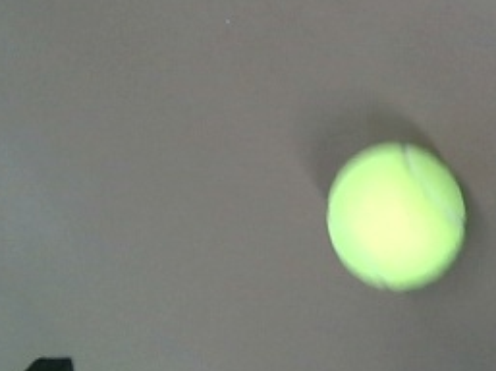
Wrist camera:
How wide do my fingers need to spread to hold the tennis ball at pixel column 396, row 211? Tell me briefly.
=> Roughly 66 millimetres.
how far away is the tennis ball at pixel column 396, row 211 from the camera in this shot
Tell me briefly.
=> The camera is 348 millimetres from the tennis ball at pixel column 396, row 211.
